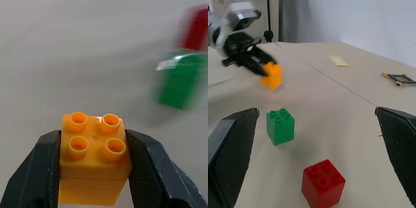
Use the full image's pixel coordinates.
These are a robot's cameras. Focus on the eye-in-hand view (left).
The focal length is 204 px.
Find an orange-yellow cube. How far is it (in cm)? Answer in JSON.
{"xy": [92, 158], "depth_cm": 8.7}
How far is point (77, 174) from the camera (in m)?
0.09
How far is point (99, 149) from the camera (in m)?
0.09
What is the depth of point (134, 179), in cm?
8.3
